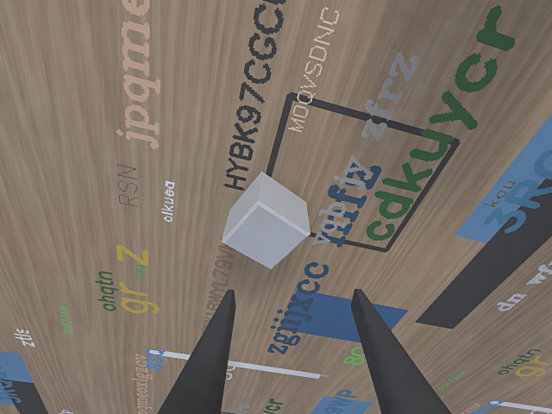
how far to the cube from the fingertips
Use centimeters.
=> 4.2
Lateral shift needed to align the end effector with pixel column 50, row 13? Use centimeters.
=> 10.2 to the left
What is the remaining forward travel for the fingers to reach pixel column 60, row 179? Use centimeters.
=> 5.0
need to line the fingers up with pixel column 64, row 403, which way, left or right?
=> left
How much further along its pointing direction must the tool tip go to reach the level of pixel column 64, row 403? Use centimeters.
=> 5.1
Ignoring left-right and up-down, how far ahead of the fingers along the gripper's pointing direction is pixel column 50, row 13? Use centimeters.
=> 5.0
How far to the side of the end effector does pixel column 60, row 179 lie? Use centimeters.
=> 13.2 to the left
